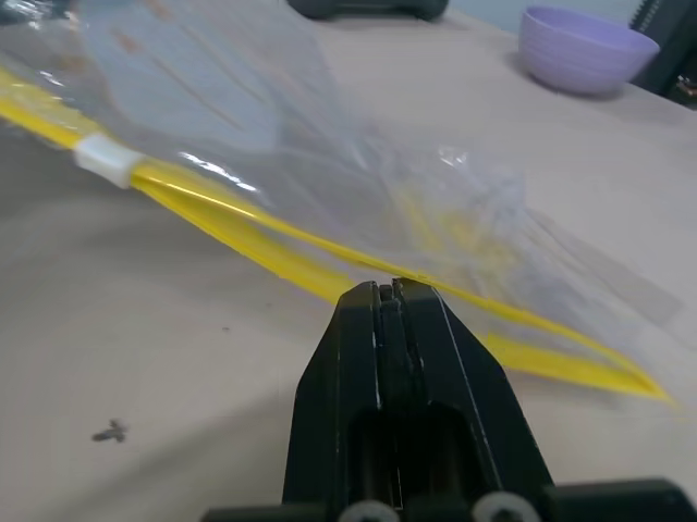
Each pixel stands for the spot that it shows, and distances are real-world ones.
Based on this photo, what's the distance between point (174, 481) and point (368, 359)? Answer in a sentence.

A string stretched from point (174, 481) to point (368, 359) would measure 8.1cm.

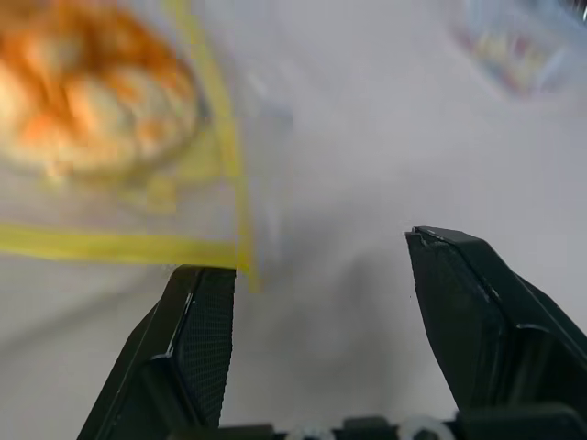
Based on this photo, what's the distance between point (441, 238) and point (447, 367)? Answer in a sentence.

A string stretched from point (441, 238) to point (447, 367) would measure 2.6cm.

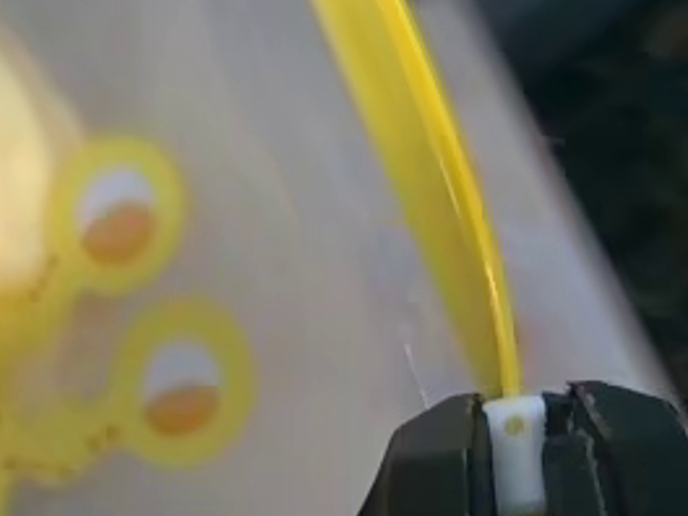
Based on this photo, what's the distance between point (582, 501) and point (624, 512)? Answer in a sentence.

A string stretched from point (582, 501) to point (624, 512) would measure 0.4cm.

